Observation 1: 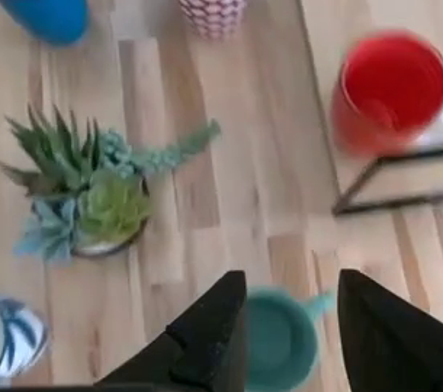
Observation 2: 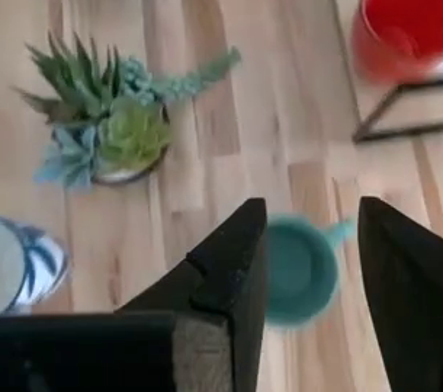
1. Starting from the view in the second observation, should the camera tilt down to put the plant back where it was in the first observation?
no
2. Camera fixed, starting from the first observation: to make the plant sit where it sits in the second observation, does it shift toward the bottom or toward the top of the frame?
toward the top
